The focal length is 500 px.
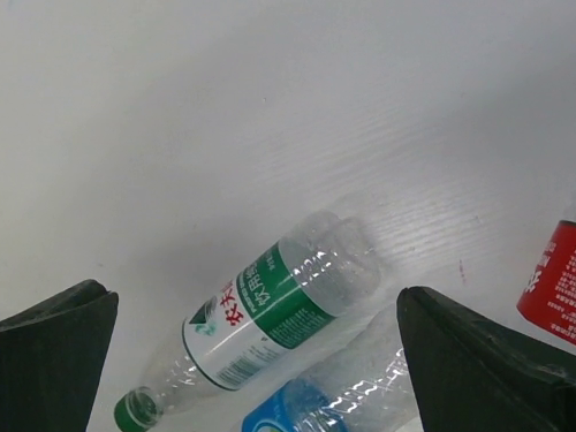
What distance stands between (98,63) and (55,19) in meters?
0.09

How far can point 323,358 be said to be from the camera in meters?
0.35

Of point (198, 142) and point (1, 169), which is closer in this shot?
point (198, 142)

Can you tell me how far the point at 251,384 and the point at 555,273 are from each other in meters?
0.22

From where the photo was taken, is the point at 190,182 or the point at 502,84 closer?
the point at 502,84

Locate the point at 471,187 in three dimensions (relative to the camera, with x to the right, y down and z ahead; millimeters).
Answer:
(116, -18, 321)

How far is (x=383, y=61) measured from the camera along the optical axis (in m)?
0.35

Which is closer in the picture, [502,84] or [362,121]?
[502,84]

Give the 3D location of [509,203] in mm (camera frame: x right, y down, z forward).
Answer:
(135, -7, 310)

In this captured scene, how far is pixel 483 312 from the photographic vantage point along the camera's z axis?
30.9cm

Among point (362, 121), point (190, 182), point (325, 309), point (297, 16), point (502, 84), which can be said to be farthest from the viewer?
point (190, 182)

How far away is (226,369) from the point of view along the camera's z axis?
31.5cm

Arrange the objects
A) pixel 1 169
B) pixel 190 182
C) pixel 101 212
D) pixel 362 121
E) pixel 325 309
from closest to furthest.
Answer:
pixel 325 309 → pixel 362 121 → pixel 190 182 → pixel 101 212 → pixel 1 169

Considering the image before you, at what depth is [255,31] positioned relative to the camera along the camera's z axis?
0.40 meters

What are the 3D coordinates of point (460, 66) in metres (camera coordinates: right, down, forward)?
(0.111, -0.097, 0.332)

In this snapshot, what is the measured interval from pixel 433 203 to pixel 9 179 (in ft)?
1.40

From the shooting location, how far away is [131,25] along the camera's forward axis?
456 millimetres

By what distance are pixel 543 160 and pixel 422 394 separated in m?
0.23

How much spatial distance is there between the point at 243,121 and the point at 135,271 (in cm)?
15.9

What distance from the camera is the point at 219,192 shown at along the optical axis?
397 mm

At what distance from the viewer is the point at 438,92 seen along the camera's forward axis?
0.34m

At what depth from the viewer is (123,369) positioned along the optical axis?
419 millimetres

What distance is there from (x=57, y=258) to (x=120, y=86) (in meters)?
0.17
